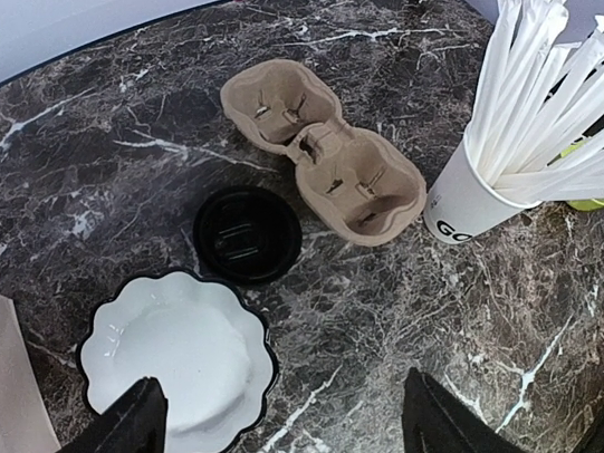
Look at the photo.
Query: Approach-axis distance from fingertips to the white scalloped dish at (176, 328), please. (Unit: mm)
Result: About 150 mm.
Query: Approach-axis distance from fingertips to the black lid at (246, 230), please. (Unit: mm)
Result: About 223 mm.
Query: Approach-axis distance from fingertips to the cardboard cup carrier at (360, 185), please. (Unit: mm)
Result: About 277 mm.
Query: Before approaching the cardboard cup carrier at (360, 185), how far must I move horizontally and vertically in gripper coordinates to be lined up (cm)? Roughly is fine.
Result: Right 8 cm / down 5 cm.
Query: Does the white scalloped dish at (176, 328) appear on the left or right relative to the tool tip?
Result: Left.
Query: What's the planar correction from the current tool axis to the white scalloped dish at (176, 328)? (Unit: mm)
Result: Left 80 mm / down 121 mm.
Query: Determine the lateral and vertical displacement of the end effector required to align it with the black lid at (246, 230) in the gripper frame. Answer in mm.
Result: Left 29 mm / down 72 mm.
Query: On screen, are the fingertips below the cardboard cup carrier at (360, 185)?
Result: Yes.
